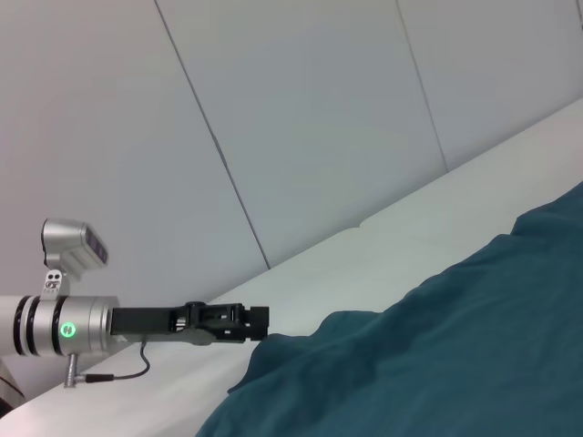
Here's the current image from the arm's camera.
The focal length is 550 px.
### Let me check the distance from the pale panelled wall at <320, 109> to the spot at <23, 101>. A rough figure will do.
432 millimetres

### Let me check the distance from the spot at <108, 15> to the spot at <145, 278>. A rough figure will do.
372 millimetres

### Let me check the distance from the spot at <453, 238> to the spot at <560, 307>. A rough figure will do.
243 millimetres

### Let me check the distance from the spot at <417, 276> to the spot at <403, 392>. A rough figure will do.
227 millimetres

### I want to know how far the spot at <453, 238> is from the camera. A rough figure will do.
714 millimetres

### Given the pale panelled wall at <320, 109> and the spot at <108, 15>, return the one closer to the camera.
The spot at <108, 15>

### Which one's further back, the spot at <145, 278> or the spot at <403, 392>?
The spot at <145, 278>

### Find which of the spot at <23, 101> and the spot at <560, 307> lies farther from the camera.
The spot at <23, 101>

